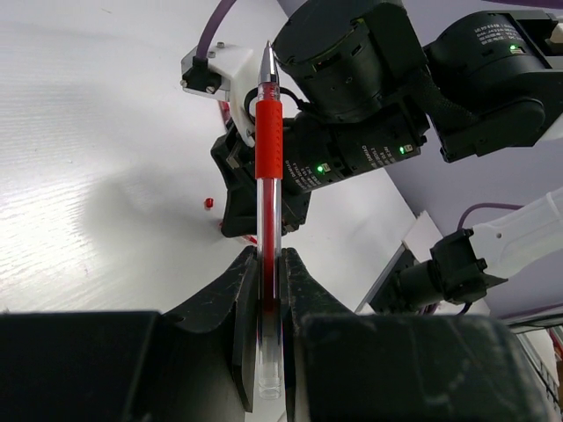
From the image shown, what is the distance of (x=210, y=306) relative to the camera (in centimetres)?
8.3

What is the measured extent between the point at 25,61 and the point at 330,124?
26.5cm

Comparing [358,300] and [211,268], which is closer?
[211,268]

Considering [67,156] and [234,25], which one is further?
[234,25]

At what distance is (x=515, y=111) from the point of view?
18.4cm

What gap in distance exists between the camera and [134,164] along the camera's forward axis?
317 millimetres

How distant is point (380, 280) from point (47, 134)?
0.448 meters

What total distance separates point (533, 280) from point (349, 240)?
466 mm

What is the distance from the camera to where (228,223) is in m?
0.331

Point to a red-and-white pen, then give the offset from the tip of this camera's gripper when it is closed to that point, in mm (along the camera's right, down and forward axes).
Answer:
(269,141), offset (1, -43, -23)

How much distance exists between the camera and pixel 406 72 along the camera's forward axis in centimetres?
19.1

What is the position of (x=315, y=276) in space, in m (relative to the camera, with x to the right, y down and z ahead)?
(0.038, 0.074, 0.422)

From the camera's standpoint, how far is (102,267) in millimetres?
258

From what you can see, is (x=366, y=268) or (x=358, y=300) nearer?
(x=358, y=300)

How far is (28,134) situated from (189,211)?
0.462 feet

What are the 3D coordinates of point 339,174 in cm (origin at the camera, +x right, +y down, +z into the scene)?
(4.1, -3.1, 25.3)

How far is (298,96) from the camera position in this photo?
0.606 metres

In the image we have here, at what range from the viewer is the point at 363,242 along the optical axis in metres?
0.538
